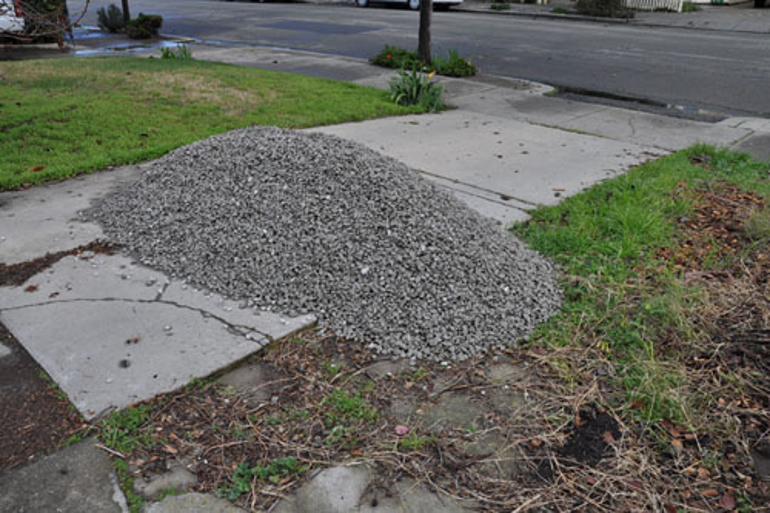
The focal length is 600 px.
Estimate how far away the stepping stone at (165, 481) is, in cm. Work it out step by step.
Opposite edges: (136, 492), (194, 474)
Physical size ≈ 23.3 cm
Size in the image = √((194 - 136)² + (492 - 474)²) = 61 px
Distance = focal length · physical size / size in the image = 600 · 23.3 / 61 = 229.2 cm
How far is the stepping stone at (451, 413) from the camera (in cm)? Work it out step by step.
Opposite edges: (418, 414), (483, 408)
Physical size ≈ 29.2 cm
Size in the image = √((483 - 418)² + (414 - 408)²) = 65 px
Distance = focal length · physical size / size in the image = 600 · 29.2 / 65 = 269.5 cm
